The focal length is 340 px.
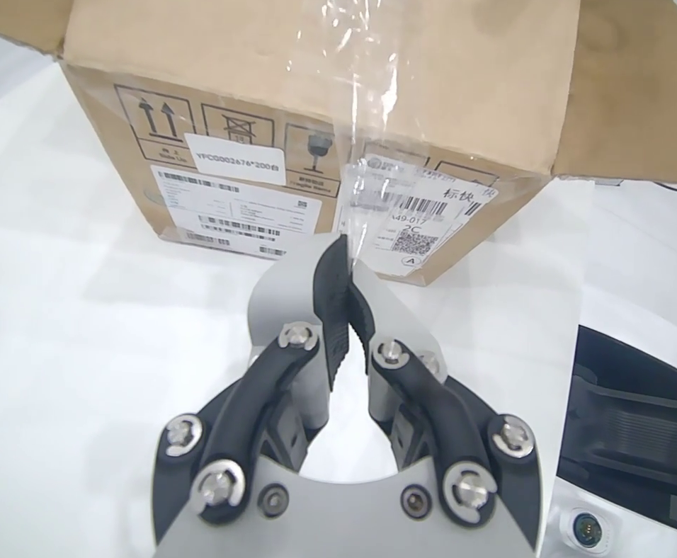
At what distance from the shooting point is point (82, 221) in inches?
10.73

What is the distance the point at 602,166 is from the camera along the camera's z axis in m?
0.151

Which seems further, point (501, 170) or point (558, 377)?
point (558, 377)

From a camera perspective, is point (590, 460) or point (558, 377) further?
point (590, 460)

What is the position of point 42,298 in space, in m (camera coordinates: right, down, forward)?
(-0.220, 0.015, 0.247)

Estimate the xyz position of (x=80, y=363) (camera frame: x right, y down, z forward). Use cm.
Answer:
(-18.2, 6.0, 23.7)

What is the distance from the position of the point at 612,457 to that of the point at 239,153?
870 mm

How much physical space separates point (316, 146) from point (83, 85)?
10.8 cm

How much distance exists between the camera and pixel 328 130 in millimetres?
154

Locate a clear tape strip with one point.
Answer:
[366,29]

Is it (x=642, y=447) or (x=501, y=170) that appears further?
(x=642, y=447)

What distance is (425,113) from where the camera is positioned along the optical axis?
152 mm

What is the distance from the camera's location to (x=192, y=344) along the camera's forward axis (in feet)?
0.841

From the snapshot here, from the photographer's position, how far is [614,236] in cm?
126.5

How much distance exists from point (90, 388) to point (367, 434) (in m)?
0.198

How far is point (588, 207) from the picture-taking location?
0.394 metres

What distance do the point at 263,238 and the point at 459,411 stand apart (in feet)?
0.694

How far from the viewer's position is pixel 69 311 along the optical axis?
247 mm
